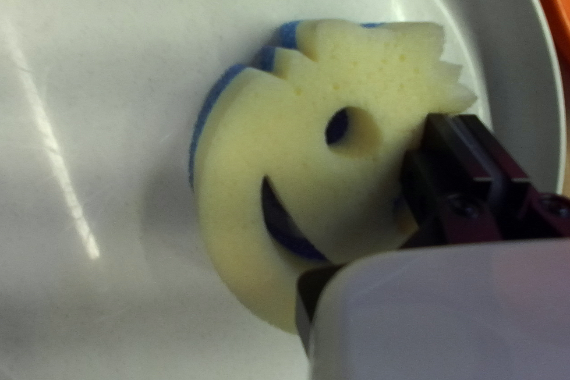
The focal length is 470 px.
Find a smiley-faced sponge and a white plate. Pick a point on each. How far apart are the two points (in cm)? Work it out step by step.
Smiley-faced sponge: at (353, 79), depth ≈ 14.0 cm
White plate: at (49, 24), depth ≈ 15.1 cm
Gap in the image plane ≈ 9.8 cm
Depth gap = 15.1 - 14.0 = 1.1 cm
Total distance = √(gap in the image plane² + depth gap²) = √(9.8² + 1.1²) = 9.9 cm
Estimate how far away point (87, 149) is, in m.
0.16
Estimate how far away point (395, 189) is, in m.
0.15
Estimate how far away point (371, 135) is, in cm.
14.7
